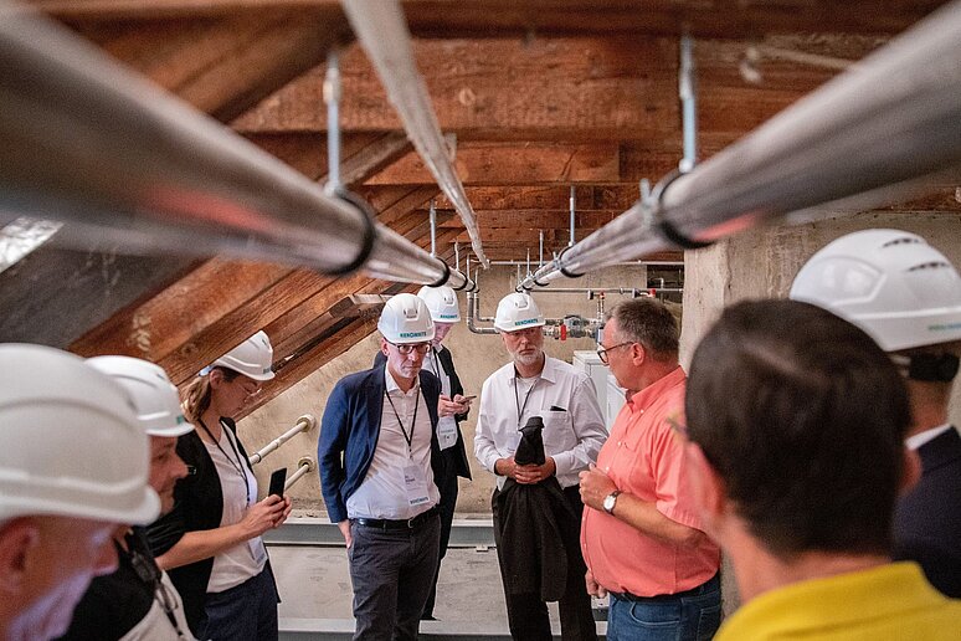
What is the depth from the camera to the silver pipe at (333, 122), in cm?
103.0
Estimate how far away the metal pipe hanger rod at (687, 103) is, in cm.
107.4
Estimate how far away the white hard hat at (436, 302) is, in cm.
462.5
